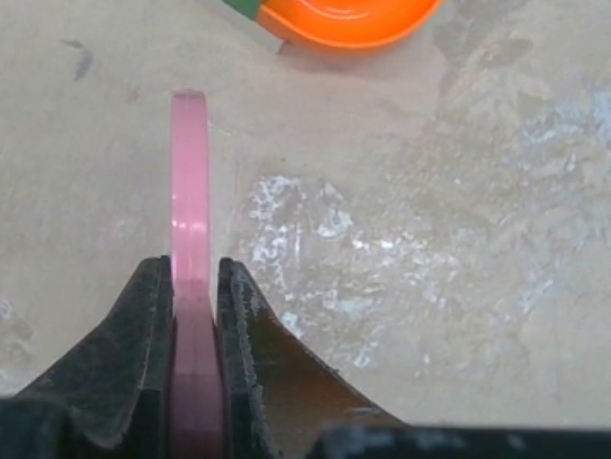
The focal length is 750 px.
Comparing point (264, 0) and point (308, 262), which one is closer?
point (264, 0)

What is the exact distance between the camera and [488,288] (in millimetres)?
361

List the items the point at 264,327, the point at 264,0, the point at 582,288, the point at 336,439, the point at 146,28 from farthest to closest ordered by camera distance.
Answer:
the point at 582,288 > the point at 146,28 > the point at 264,0 > the point at 264,327 > the point at 336,439

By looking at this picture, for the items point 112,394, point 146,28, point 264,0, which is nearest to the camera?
point 112,394

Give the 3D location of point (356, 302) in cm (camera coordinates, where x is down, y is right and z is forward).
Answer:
(3.3, 2.2, 34.9)

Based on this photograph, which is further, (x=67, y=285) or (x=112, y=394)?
(x=67, y=285)

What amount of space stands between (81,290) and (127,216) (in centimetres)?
3.9

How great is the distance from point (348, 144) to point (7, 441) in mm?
323

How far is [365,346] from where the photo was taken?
34.8 centimetres

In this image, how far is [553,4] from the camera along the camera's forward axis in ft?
1.243

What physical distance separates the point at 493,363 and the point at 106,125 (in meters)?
0.209

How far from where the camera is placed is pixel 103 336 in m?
0.101

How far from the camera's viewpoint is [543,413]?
0.361 m

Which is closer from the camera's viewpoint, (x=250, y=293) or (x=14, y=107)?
(x=250, y=293)

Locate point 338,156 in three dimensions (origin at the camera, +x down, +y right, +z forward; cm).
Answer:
(-3.4, 1.4, 35.3)

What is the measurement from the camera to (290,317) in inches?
13.52

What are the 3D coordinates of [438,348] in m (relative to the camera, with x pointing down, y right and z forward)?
(0.054, 0.059, 0.354)

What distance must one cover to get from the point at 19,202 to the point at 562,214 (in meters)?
0.254

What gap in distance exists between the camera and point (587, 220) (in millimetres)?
372

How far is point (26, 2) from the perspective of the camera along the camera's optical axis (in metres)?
0.333

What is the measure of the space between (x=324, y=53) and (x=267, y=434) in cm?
30.4

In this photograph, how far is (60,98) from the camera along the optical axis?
0.332m
